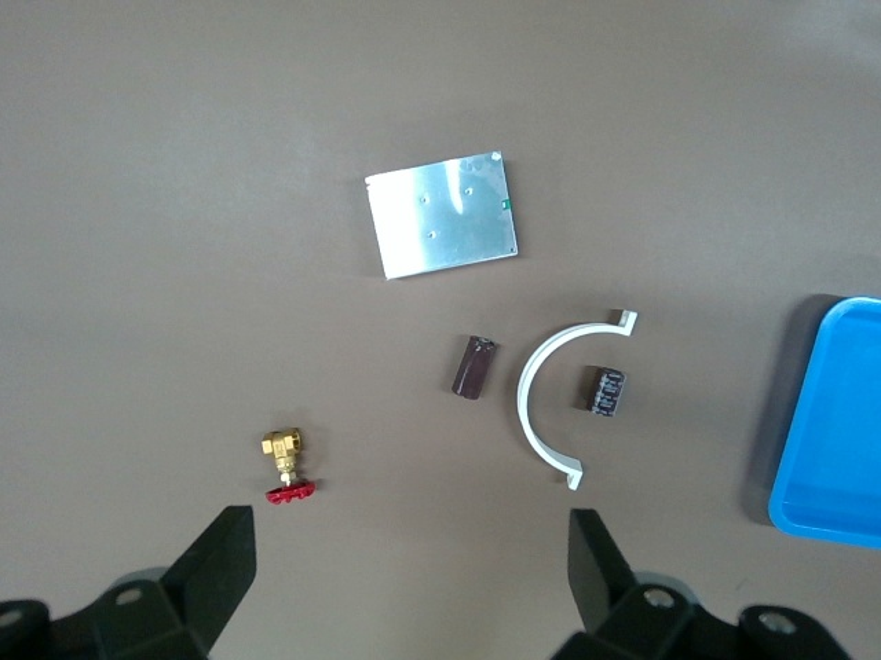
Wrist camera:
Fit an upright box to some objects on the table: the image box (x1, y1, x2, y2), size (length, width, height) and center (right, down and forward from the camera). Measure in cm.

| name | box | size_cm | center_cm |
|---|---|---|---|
| brass valve | [262, 428, 301, 485] | [5.7, 3.8, 2.1] | [-16.4, 13.4, 58.0] |

